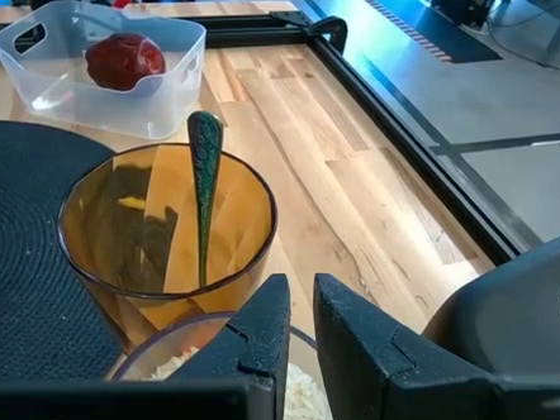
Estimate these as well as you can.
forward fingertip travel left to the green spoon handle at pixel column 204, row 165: 102 millimetres.
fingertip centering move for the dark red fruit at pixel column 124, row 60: 171 millimetres left / 67 millimetres up.
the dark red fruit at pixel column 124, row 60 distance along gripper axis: 394 millimetres.
